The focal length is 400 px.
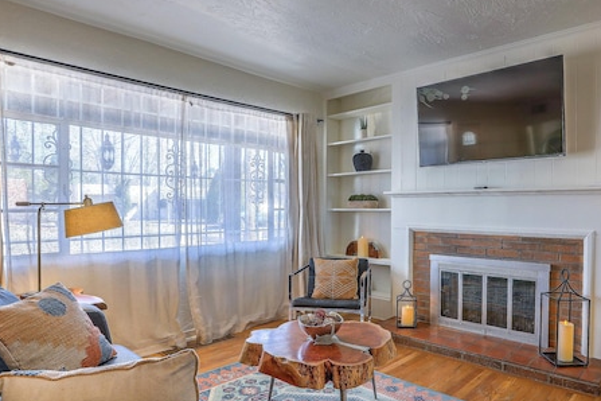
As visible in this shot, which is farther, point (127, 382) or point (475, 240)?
point (475, 240)

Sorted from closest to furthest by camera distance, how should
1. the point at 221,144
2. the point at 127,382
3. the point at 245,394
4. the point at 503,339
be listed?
the point at 127,382 → the point at 245,394 → the point at 503,339 → the point at 221,144

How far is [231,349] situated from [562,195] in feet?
9.55

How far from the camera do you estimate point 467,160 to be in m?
3.31

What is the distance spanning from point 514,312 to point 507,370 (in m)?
0.56

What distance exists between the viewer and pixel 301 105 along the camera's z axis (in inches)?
179

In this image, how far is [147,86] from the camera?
3.42 m

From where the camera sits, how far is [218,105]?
3837 mm

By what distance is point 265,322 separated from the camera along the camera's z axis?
4136mm

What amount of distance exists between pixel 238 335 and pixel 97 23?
2757 millimetres

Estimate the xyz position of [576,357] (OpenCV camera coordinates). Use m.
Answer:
(1.99, 1.13, 2.64)

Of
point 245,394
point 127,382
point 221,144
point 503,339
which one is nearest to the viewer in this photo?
point 127,382

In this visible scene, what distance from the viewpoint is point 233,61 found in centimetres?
384

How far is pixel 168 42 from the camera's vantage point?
11.4ft

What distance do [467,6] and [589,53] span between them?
1.06m

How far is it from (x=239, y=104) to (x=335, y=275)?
6.02 feet

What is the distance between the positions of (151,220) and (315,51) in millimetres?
1948

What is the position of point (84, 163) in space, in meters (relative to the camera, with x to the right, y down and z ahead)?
(-1.52, -0.26, 3.11)

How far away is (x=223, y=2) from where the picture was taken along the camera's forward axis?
8.97 feet

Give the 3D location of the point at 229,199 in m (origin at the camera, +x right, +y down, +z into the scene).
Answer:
(-0.64, 0.00, 3.88)

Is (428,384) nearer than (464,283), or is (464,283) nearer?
(428,384)

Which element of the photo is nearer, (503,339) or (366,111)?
(503,339)

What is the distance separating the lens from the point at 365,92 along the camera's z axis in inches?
180
